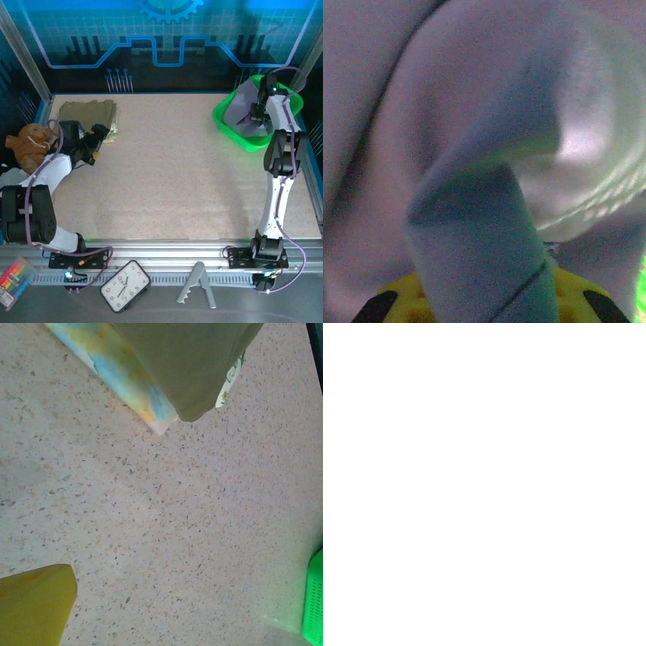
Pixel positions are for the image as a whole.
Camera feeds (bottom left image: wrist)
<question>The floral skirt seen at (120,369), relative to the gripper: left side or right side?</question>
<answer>left</answer>
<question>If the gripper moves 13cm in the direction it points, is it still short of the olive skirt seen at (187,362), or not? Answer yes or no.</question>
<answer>No.</answer>
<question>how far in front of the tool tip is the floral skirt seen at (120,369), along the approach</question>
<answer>100mm or so.</answer>
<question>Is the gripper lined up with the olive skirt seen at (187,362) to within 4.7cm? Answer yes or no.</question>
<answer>No.</answer>
